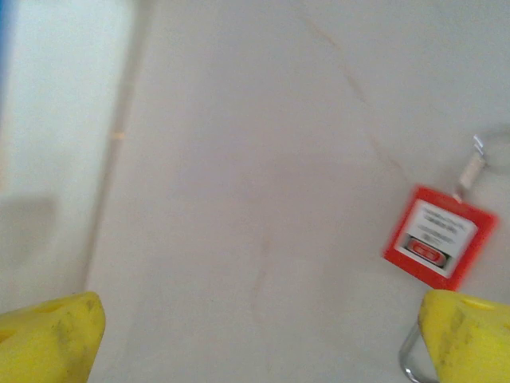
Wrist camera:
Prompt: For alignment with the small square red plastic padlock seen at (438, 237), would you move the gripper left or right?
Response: Right.

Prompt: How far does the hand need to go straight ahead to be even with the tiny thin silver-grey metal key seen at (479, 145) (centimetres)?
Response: Roughly 9.0 centimetres.

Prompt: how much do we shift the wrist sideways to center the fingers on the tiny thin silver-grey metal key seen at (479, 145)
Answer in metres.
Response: 0.117 metres to the right.

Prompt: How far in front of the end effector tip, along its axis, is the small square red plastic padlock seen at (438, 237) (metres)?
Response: Roughly 0.063 metres.

